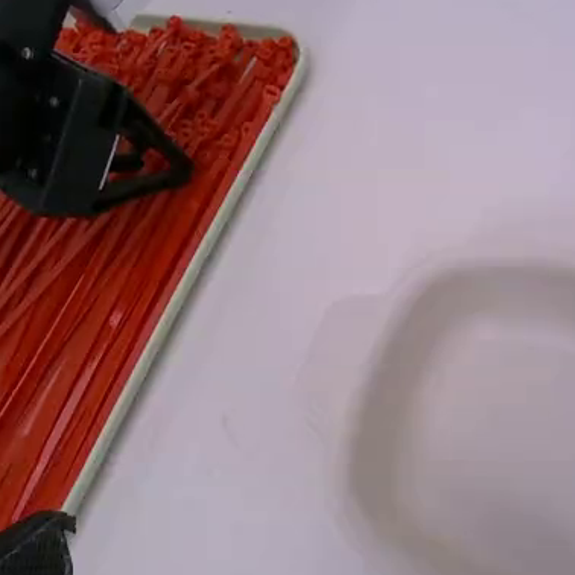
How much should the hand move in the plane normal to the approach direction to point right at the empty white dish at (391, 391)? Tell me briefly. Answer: Move 1.4 centimeters right and 6.7 centimeters down.
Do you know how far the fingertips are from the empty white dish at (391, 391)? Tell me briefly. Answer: Approximately 16.5 centimeters.
